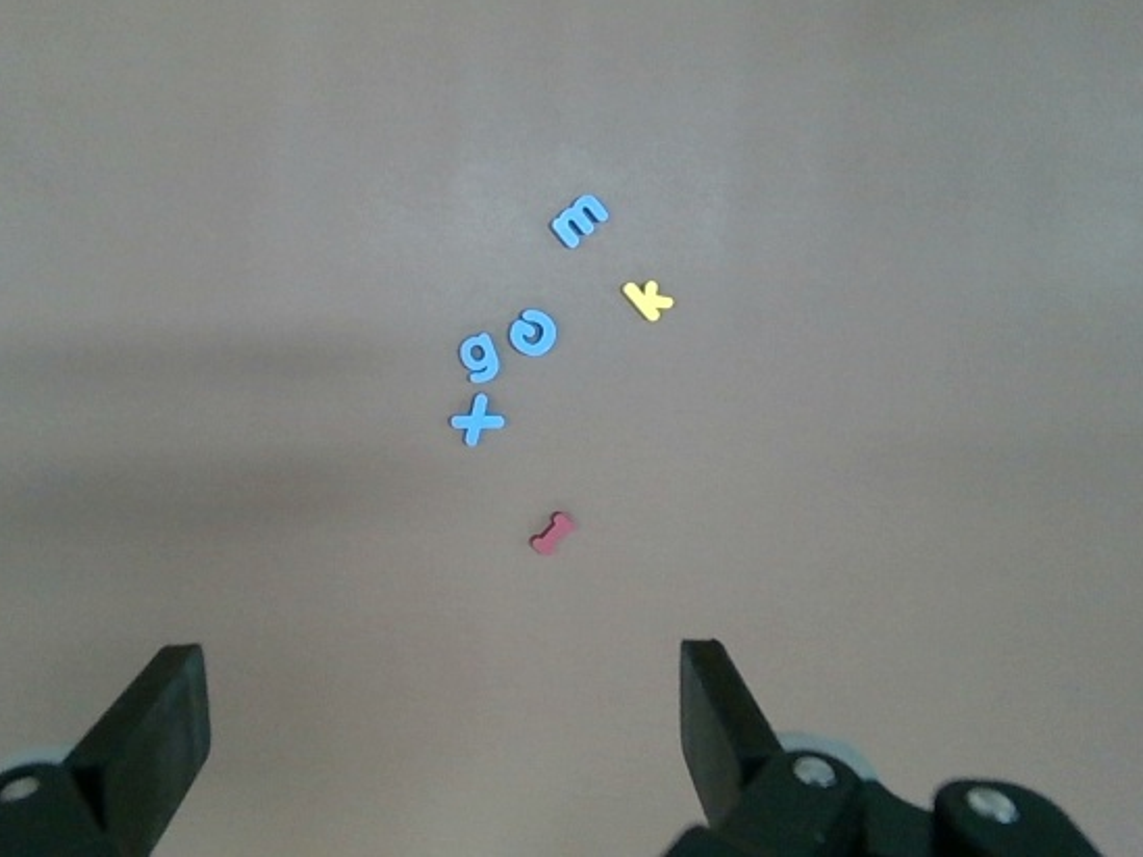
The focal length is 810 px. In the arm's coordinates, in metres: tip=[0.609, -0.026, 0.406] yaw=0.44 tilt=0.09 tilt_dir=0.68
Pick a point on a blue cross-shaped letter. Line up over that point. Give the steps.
Blue cross-shaped letter: pixel (477, 421)
Where the gripper would land: (424, 392)
Offset right in the picture ≈ 0.037 m
Offset up in the picture ≈ -0.021 m
Picture right, in the arm's axes = (cos(yaw), sin(yaw)) = (cos(0.44), sin(0.44)) = (0.905, 0.426)
Picture up, in the arm's axes = (-sin(yaw), cos(yaw)) = (-0.426, 0.905)
Move = offset right × picture right + offset up × picture up = 0.037 × (0.905, 0.426) + (-0.021) × (-0.426, 0.905) = (0.042, -0.003) m
New position = tip + move = (0.609, -0.026) + (0.042, -0.003) = (0.651, -0.029) m
Distance to move = √(0.042² + (-0.003)²) = 0.042 m
Lined up to begin with (within 0.02 m)? 0.042 ≥ 0.02, so no
